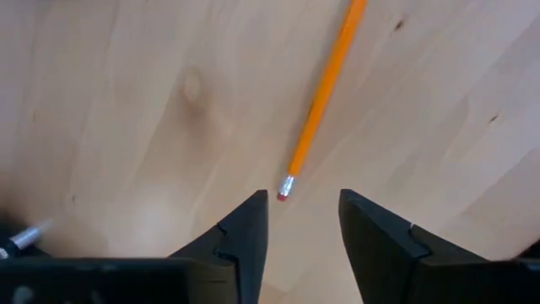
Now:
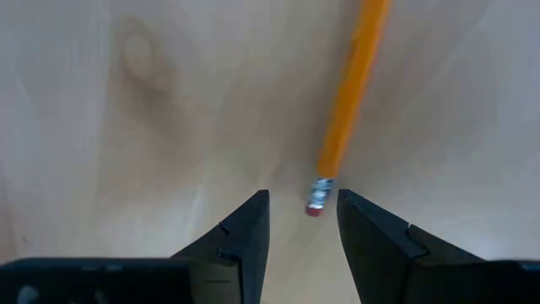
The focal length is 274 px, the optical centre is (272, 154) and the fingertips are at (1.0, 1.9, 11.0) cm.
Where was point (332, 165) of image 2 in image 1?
[297, 168]
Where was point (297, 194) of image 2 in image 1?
[272, 186]
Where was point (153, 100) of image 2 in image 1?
[195, 117]
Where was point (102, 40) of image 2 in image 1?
[172, 78]
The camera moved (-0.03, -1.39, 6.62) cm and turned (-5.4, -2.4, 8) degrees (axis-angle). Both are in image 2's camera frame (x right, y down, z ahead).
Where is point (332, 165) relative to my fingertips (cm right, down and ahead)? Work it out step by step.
In image 1: (297, 168)
Lens distortion: small
Without the rotation = (297, 168) rotated by (5.4, 2.4, -8) degrees = (309, 138)
Shift in y = 138 - 165 = -27 px
Pixels from centre = 138 - 154 = -16 px
Depth = (focal length * move down - pixels from centre * move ahead) / shift = (274 * (-1.39) - (-16) * 6.62) / (-27) = (-380.86 - (-105.92)) / (-27) = -274.94 / (-27) = 10.2 cm
Right of the camera = (x - centre x) * depth / focal length = (332 - 272) * 10.2 / 274 = 2.2 cm
Down from the camera = (y - centre y) * depth / focal length = (165 - 154) * 10.2 / 274 = 0.4 cm
From the fingertips = (right, down, depth) - fingertips = (2.2, 0.4, 10.2) - (1.0, 1.9, 11.0) = (1.2, -1.5, -0.8) cm
Would closing now pinch that exact spot? maybe
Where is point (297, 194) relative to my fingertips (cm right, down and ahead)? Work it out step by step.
In image 1: (272, 186)
Lens distortion: small
Without the rotation = (272, 186) rotated by (5.4, 2.4, -8) degrees = (286, 159)
Shift in y = 159 - 194 = -35 px
Pixels from centre = 159 - 154 = 5 px
Depth = (focal length * move down - pixels from centre * move ahead) / shift = (274 * (-1.39) - 5 * 6.62) / (-35) = (-380.86 - 33.1) / (-35) = -413.96 / (-35) = 11.8 cm
Right of the camera = (x - centre x) * depth / focal length = (297 - 272) * 11.8 / 274 = 1.1 cm
Down from the camera = (y - centre y) * depth / focal length = (194 - 154) * 11.8 / 274 = 1.7 cm
From the fingertips = (right, down, depth) - fingertips = (1.1, 1.7, 11.8) - (1.0, 1.9, 11.0) = (0.1, -0.2, 0.8) cm
Would closing now pinch that exact spot? maybe
